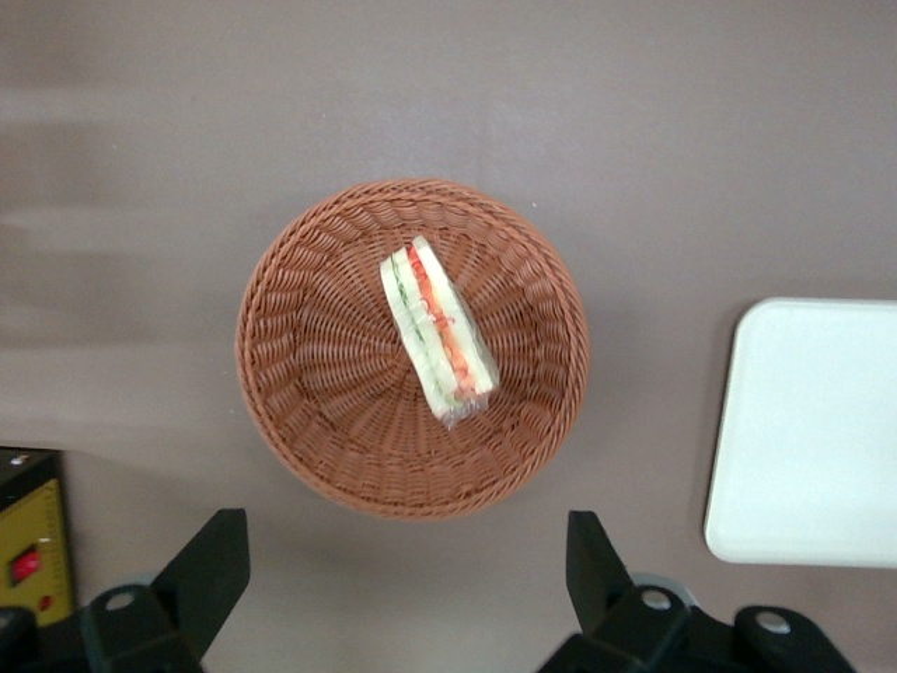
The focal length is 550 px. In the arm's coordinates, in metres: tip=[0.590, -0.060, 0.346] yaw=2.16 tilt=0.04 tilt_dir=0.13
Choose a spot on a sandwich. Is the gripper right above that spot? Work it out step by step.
Sandwich: pixel (439, 332)
Where the gripper would land: (439, 351)
Error right in the image ≈ -0.001 m
Error up in the image ≈ 0.011 m
Image right, in the arm's axes = (cos(yaw), sin(yaw)) = (cos(2.16), sin(2.16)) = (-0.556, 0.831)
Image up, in the arm's axes = (-sin(yaw), cos(yaw)) = (-0.831, -0.556)
Move = error right * image right + error up * image up = -0.001 * (-0.556, 0.831) + 0.011 * (-0.831, -0.556) = (-0.009, -0.007) m
Goal = tip + move = (0.590, -0.060) + (-0.009, -0.007) = (0.581, -0.067) m
Distance to move = sqrt((-0.009)^2 + (-0.007)^2) = 0.011 m
Lined up (within 0.02 m)? 0.011 < 0.02, so yes
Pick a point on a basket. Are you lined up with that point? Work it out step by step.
Basket: pixel (309, 368)
Where the gripper would land: (439, 351)
Error right in the image ≈ -0.125 m
Error up in the image ≈ -0.037 m
Image right, in the arm's axes = (cos(yaw), sin(yaw)) = (cos(2.16), sin(2.16)) = (-0.556, 0.831)
Image up, in the arm's axes = (-sin(yaw), cos(yaw)) = (-0.831, -0.556)
Move = error right * image right + error up * image up = -0.125 * (-0.556, 0.831) + (-0.037) * (-0.831, -0.556) = (0.100, -0.083) m
Goal = tip + move = (0.590, -0.060) + (0.100, -0.083) = (0.690, -0.143) m
Distance to move = sqrt(0.100^2 + (-0.083)^2) = 0.130 m
Lined up (within 0.02 m)? 0.130 >= 0.02, so no
